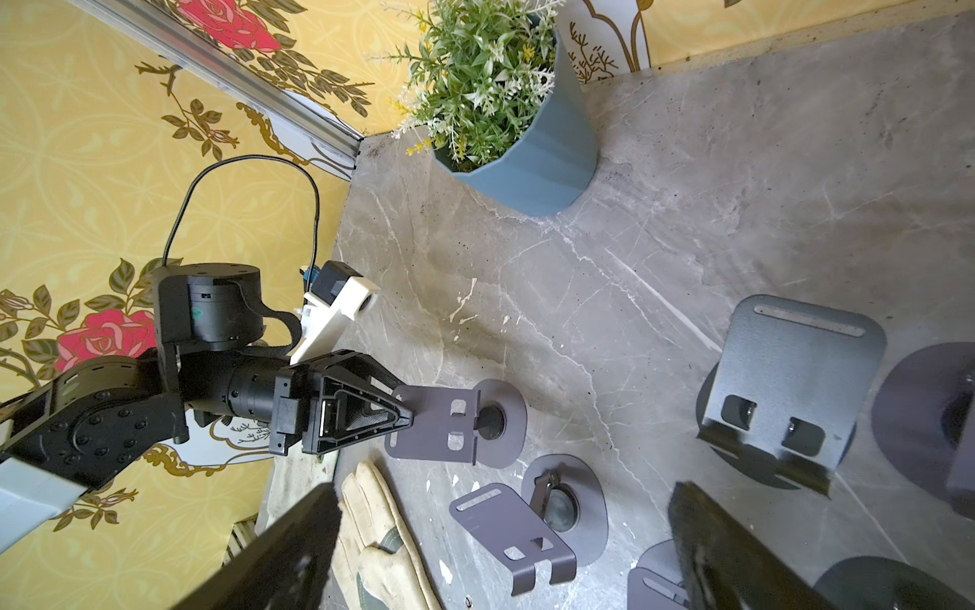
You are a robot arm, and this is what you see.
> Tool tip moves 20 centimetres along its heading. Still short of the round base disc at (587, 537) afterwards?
no
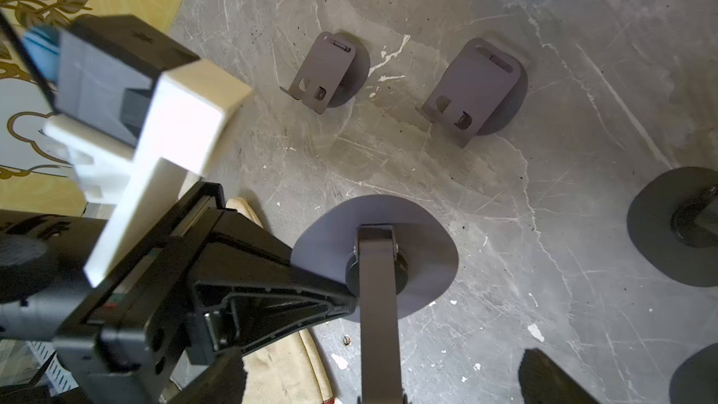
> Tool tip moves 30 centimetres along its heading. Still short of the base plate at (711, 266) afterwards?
no
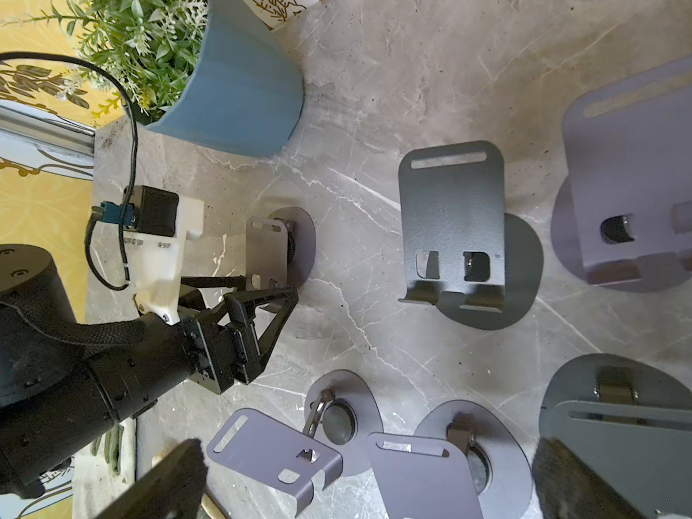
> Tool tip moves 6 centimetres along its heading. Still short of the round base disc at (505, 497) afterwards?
yes
